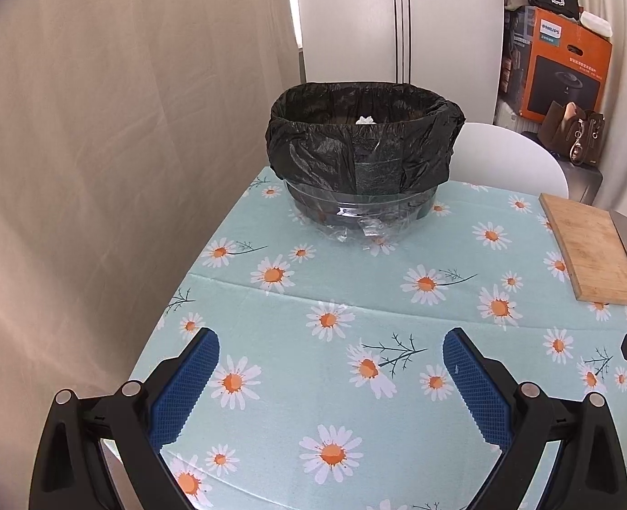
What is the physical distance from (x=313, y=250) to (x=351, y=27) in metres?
1.231

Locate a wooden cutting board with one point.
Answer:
(598, 252)

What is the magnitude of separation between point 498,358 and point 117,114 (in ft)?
2.350

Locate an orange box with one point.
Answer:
(562,70)

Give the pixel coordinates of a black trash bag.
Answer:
[362,138]

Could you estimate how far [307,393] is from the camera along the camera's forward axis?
26.5cm

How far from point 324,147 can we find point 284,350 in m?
0.223

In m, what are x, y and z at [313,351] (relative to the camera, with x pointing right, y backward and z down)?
(-0.001, -0.297, 0.107)

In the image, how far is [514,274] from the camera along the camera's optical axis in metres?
0.322

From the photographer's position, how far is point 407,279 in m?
0.346

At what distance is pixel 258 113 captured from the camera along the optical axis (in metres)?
0.898

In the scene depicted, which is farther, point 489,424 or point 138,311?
point 138,311

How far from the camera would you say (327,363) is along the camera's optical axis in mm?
286

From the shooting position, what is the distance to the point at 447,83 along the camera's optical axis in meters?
1.062

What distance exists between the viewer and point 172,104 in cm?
52.3

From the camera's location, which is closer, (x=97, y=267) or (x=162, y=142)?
(x=97, y=267)

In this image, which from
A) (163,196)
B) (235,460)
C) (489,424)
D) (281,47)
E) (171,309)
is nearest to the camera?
(489,424)

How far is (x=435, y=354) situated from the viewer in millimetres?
272

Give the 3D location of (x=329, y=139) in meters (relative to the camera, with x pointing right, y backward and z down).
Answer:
(0.015, -0.262, -0.114)

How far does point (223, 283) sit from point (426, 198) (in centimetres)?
29.9
